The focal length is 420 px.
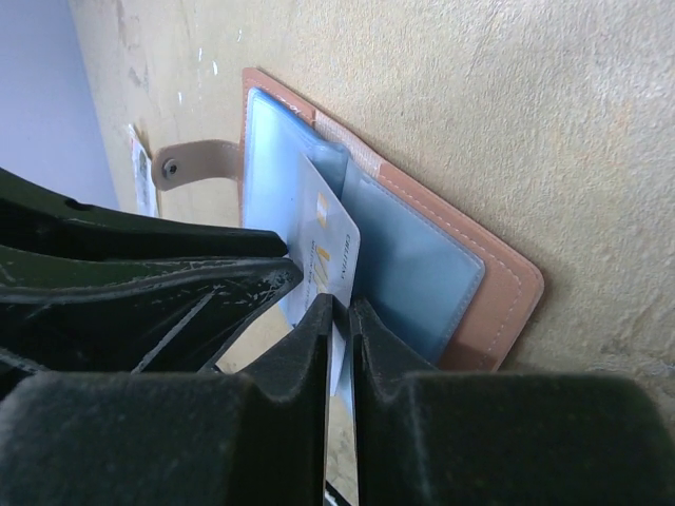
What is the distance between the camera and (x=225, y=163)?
0.217 metres

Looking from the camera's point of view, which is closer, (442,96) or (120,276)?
(442,96)

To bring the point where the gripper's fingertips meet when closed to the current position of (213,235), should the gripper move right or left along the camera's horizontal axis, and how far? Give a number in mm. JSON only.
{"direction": "left", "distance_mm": 51}

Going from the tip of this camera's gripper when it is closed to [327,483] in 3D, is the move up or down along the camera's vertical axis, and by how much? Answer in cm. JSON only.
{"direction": "down", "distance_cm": 11.2}

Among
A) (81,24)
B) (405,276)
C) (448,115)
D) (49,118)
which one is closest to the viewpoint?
(448,115)

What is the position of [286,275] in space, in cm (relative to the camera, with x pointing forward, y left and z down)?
(16.5, 2.3, 0.7)

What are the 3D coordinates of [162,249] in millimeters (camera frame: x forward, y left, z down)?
(159, 70, -4)

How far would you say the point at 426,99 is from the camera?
0.113m

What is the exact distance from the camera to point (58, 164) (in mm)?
604

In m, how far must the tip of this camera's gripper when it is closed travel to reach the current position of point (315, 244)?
0.024

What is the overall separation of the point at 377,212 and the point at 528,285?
52 mm

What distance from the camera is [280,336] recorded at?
0.239 metres

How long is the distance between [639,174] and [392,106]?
0.227ft

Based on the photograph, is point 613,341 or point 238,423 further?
point 613,341

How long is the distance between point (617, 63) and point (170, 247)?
14.8 centimetres

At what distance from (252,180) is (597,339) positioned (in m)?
0.155

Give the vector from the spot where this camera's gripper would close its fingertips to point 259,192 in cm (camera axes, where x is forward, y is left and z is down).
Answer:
(4.3, 3.8, -4.7)

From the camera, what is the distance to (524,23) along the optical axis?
0.286ft

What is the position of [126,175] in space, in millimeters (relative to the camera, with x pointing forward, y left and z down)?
(512, 273, -104)

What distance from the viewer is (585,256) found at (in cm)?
8.9

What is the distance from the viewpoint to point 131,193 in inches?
20.38

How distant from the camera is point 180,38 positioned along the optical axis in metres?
0.251

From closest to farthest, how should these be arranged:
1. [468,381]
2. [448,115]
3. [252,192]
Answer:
[468,381]
[448,115]
[252,192]

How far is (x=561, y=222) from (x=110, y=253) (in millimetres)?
147

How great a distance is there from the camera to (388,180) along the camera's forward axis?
127mm

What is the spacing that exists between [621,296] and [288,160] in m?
0.122

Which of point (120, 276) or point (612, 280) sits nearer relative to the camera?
point (612, 280)
